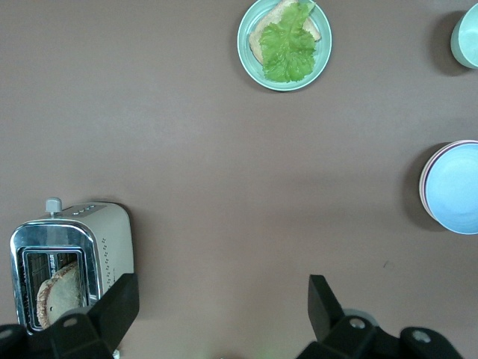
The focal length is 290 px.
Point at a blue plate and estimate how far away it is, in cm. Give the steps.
Position in the image: (456, 188)
Opposite edges: (448, 144), (448, 229)
Span in the image = 229 - 144 = 85 px
Real span ~ 18.6 cm
Depth = focal length * real span / span in the image = 290 * 18.6 / 85 = 63.5 cm
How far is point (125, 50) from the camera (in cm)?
61.9
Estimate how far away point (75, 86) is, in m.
0.63
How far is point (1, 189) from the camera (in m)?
0.66
